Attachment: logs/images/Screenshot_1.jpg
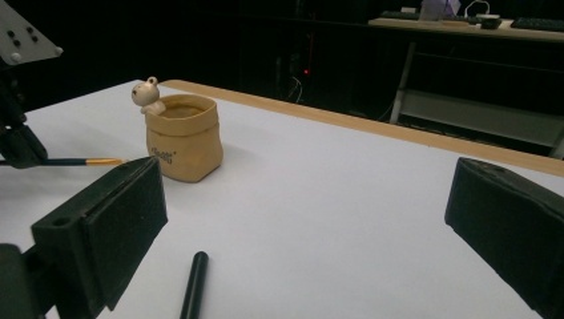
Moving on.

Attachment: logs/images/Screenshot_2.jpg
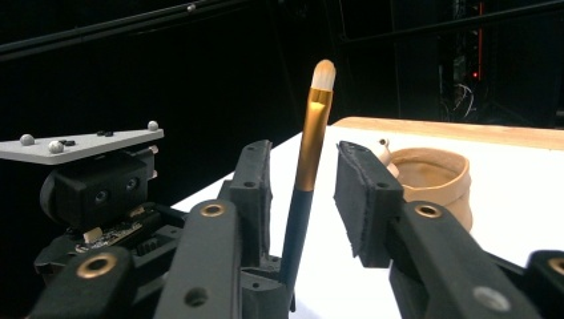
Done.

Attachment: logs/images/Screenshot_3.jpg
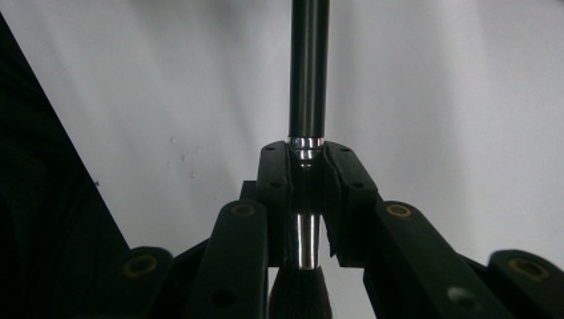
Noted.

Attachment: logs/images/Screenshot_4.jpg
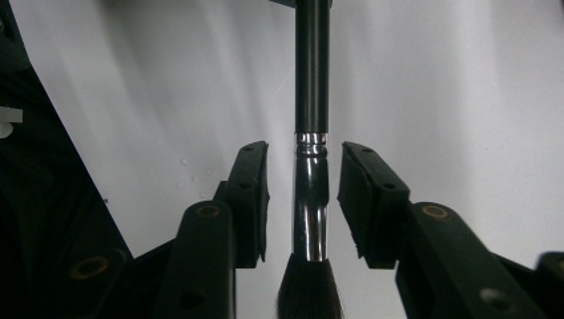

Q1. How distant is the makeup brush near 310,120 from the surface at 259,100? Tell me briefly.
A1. Approximately 0.073 metres.

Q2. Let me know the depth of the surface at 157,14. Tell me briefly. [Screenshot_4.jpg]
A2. Looks like 0.144 metres.

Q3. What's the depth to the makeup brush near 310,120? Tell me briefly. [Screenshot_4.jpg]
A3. 0.088 metres, roughly.

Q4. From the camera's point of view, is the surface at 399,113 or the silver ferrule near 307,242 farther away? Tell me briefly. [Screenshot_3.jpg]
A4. It's the surface at 399,113.

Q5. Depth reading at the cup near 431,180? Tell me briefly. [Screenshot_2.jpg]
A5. The cup near 431,180 sits about 0.272 metres away.

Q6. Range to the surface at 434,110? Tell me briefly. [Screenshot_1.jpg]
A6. Maybe 1.550 metres.

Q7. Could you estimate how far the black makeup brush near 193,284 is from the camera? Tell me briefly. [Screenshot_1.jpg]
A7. About 0.200 metres.

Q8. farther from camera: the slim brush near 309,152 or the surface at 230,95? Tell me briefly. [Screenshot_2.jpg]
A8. The farther one is the surface at 230,95.

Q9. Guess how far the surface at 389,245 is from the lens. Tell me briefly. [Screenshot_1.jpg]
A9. The surface at 389,245 sits about 0.245 metres away.

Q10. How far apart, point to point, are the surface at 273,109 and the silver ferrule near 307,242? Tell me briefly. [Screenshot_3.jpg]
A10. That's roughly 0.087 metres.

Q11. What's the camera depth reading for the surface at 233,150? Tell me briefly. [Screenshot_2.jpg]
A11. 1.249 metres from the camera.

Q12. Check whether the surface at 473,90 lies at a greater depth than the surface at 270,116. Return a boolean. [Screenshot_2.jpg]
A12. True

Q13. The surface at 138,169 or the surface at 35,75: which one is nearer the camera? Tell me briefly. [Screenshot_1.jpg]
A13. The nearer one is the surface at 138,169.

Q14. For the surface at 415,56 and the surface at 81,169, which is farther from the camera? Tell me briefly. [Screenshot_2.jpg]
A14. That would be the surface at 415,56.

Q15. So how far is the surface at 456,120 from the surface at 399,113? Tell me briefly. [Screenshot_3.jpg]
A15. Close to 0.034 metres.

